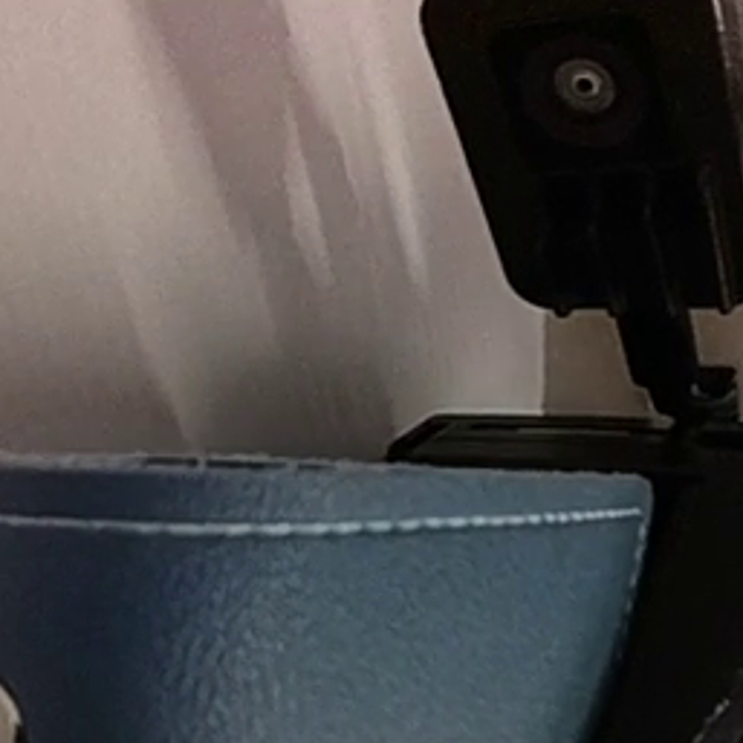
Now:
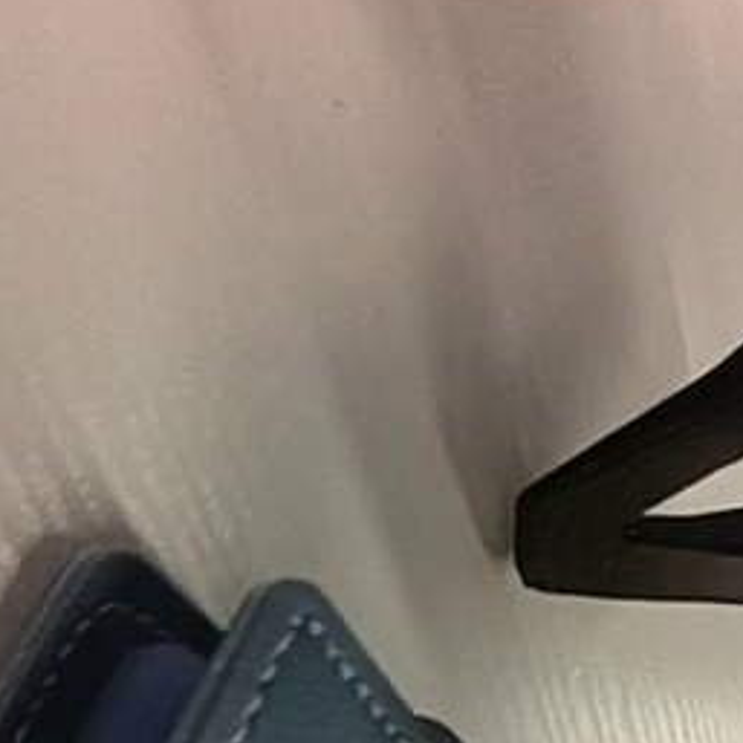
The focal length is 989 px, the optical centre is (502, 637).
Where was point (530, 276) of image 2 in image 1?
[288, 139]
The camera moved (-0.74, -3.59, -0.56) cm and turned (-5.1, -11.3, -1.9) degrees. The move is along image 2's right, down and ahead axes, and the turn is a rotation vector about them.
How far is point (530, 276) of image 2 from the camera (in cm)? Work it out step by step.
Match in image 1: (288, 139)
Lens distortion: too large to triangulate
Estimated depth ≈ 13.6 cm
